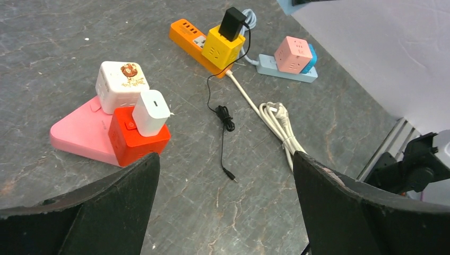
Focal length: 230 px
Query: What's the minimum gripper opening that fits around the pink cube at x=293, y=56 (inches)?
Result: 3.0 inches.
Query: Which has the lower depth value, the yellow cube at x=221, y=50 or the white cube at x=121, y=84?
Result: The white cube.
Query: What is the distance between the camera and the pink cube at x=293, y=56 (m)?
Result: 0.516 meters.
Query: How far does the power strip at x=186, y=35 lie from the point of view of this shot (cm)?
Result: 50.1 centimeters.
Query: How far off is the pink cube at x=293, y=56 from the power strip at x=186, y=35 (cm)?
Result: 24.2 centimeters.
